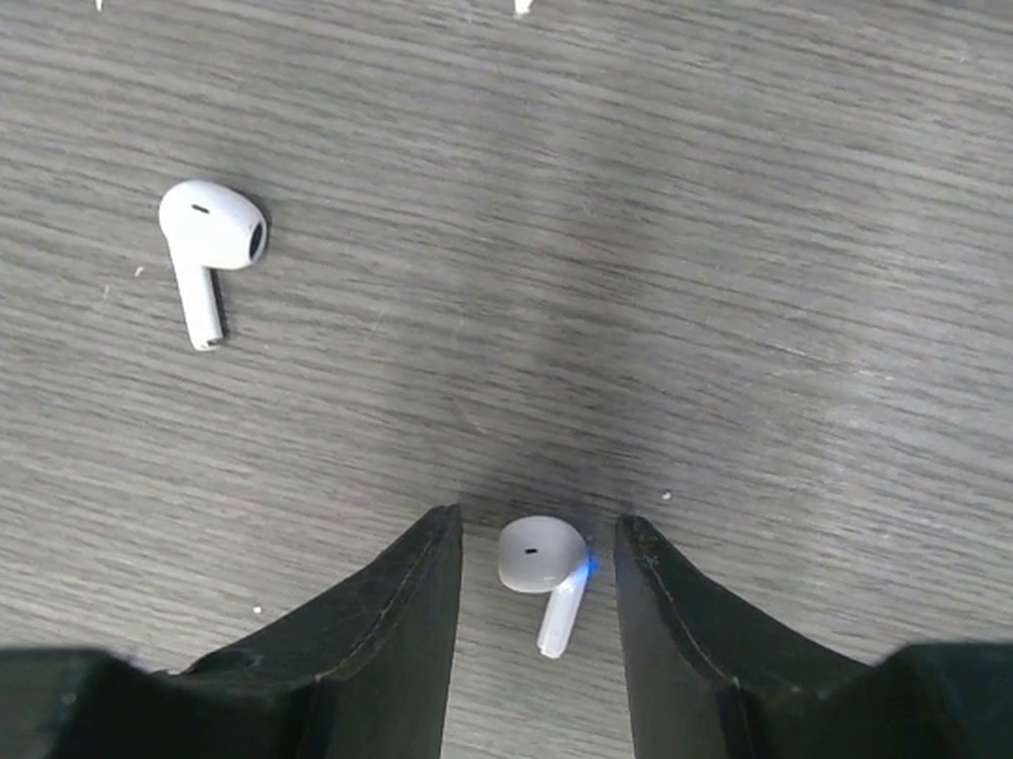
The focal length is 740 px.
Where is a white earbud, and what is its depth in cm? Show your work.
Location: (214, 229)
Opposite edges: (174, 271), (263, 248)
Size in pixels = √((263 − 174)² + (271 − 248)²) = 92 px
Physical size ≈ 1.8 cm
Distance from the camera = focal length × physical size / size in pixels = 740 × 1.8 / 92 = 14.5 cm
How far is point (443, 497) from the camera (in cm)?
15.2
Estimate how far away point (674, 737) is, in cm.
8.3
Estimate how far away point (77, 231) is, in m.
0.15
